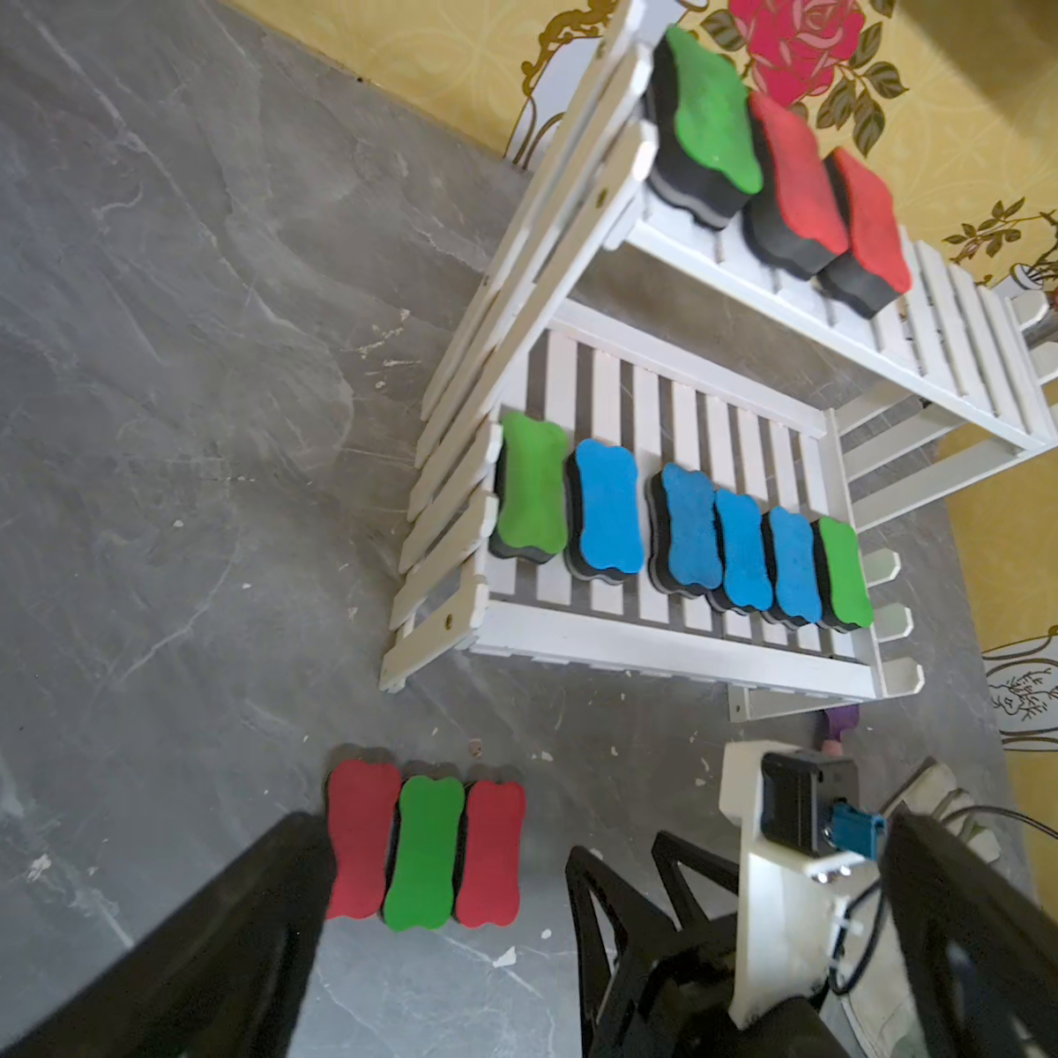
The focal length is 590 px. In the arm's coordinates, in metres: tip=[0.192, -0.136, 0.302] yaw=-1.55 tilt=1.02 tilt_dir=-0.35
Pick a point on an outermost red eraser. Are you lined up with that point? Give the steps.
Outermost red eraser: at (486, 901)
Spot straight below the gripper: (328, 827)
Error right in the picture ≈ 0.092 m
Error up in the picture ≈ -0.037 m
Picture right, in the arm's axes = (cos(yaw), sin(yaw)) = (cos(-1.55), sin(-1.55)) = (0.021, -1.000)
Picture up, in the arm's axes = (-sin(yaw), cos(yaw)) = (1.000, 0.021)
Move = error right * picture right + error up * picture up = 0.092 * (0.021, -1.000) + (-0.037) * (1.000, 0.021) = (-0.035, -0.093) m
Goal = tip + move = (0.192, -0.136) + (-0.035, -0.093) = (0.157, -0.229) m
Length of the move = sqrt((-0.035)^2 + (-0.093)^2) = 0.099 m
Lined up (within 0.02 m)? 0.099 >= 0.02, so no
